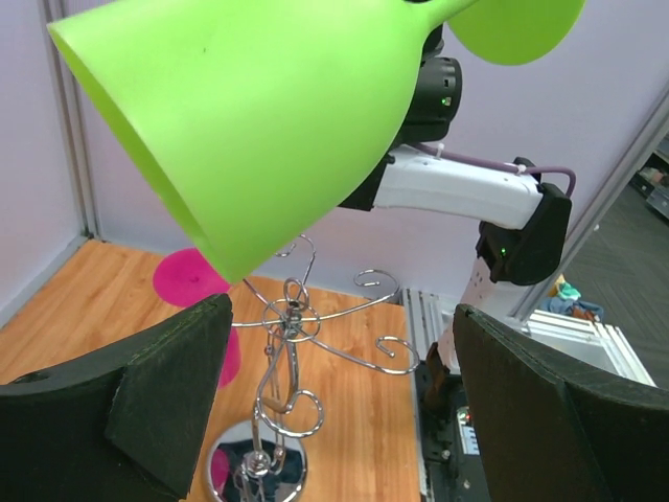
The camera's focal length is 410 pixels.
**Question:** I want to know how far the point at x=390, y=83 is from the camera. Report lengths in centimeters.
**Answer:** ~12.0 cm.

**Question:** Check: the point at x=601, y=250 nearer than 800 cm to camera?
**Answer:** Yes.

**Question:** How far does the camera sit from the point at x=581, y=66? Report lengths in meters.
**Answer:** ~0.660 m.

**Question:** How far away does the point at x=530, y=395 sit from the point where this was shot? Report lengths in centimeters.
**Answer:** ~8.6 cm.

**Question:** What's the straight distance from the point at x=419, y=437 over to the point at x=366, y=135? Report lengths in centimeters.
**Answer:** ~67.5 cm.

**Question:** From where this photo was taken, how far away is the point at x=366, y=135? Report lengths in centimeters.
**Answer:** ~11.7 cm.

